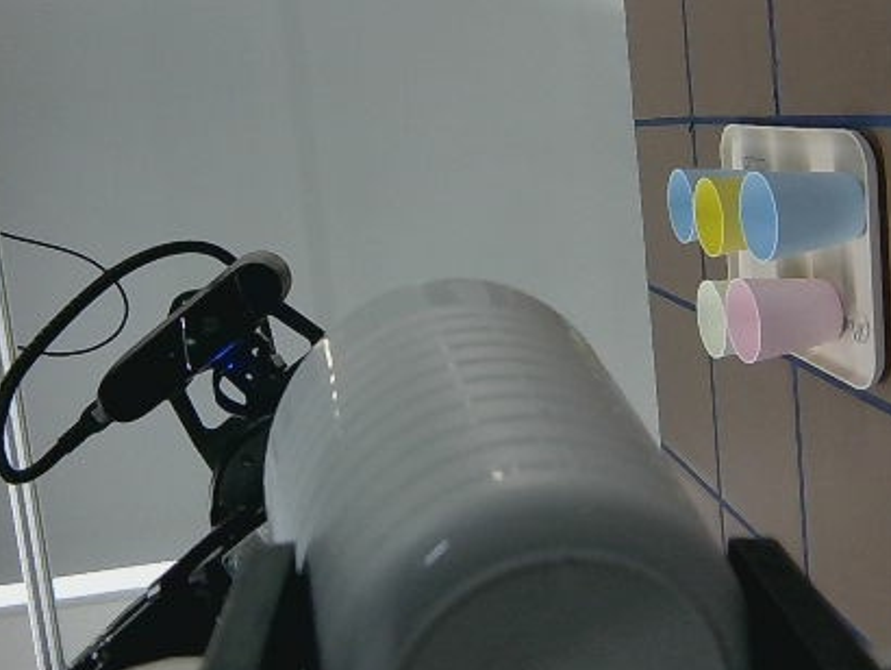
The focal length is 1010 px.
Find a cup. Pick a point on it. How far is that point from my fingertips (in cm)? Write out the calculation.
Where the fingertips would meet: at (513, 588), depth ~ 16.0 cm
Cup: at (779, 316), depth ~ 87.3 cm
Ahead = object depth - fingertip depth = 87.3 - 16.0 = 71.3 cm
Right of the fingertips ~ 28.2 cm
Down from the fingertips ~ 2.2 cm
Straight-line distance = sqrt(ahead**2 + right**2 + down**2) = sqrt(71.3**2 + 28.2**2 + 2.2**2) = 76.7 cm
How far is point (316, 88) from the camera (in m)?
2.38
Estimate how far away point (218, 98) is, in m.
2.37
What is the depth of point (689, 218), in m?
1.04
